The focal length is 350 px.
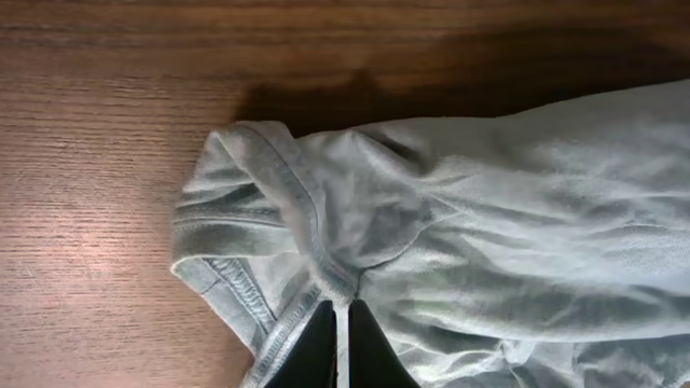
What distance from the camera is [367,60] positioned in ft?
0.378

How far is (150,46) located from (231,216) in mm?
59

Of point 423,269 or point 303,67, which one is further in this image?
point 423,269

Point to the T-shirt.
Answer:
(485,216)

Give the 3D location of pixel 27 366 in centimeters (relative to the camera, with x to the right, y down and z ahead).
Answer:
(-15.5, 8.4, 16.9)

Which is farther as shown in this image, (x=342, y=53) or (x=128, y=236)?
(x=128, y=236)

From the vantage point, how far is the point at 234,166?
0.115 metres

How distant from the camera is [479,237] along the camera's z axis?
134 mm

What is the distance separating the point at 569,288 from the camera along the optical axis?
15.1 cm

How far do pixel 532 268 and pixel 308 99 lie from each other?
112mm

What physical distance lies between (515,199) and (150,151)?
13.1cm

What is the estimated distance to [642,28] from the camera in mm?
119

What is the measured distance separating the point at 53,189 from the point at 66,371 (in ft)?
0.351

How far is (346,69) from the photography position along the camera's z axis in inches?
4.56

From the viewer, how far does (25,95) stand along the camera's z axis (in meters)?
0.110

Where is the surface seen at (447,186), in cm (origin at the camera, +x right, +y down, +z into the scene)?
(3.5, -0.3, 12.2)

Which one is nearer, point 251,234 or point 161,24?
point 161,24

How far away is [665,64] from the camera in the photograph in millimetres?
126
